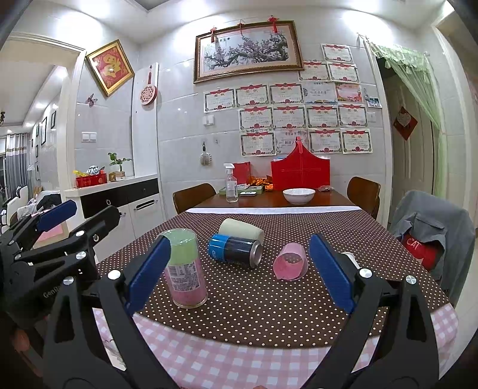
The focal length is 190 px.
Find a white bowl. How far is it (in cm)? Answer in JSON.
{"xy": [299, 196], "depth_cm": 84.0}
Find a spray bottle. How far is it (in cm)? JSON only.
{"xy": [231, 184], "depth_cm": 103.5}
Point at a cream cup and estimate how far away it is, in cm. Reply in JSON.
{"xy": [241, 230], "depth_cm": 45.1}
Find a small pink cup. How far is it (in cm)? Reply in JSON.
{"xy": [290, 265], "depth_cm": 33.1}
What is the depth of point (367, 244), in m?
0.396
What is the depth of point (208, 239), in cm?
55.5
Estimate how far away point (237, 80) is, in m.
1.395
